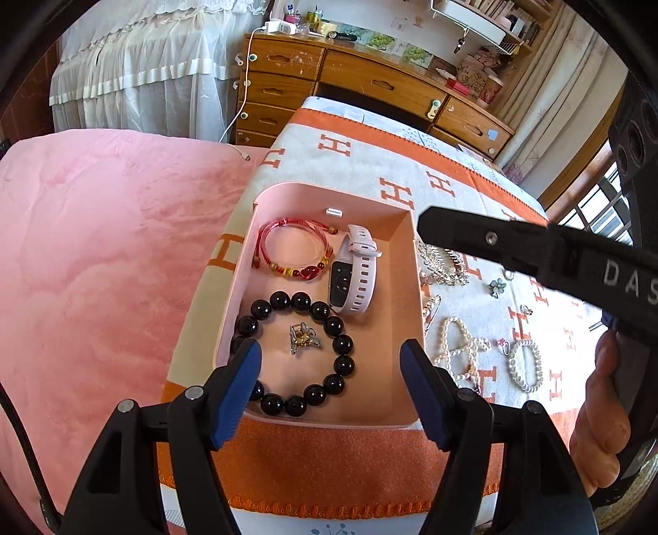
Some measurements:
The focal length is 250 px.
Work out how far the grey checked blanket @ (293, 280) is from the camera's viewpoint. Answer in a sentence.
I can't answer that: there isn't a grey checked blanket in the photo.
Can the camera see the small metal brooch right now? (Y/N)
Y
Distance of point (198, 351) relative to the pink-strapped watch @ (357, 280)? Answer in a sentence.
As the crow flies, the pink-strapped watch @ (357, 280) to point (198, 351) is 4.9 inches.
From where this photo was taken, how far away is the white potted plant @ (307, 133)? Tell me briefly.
This photo doesn't show any white potted plant.
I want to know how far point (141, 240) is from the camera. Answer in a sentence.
From the look of it, point (141, 240) is 12.7 inches from the camera.
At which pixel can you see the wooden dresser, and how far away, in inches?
(369, 87), 29.8 inches
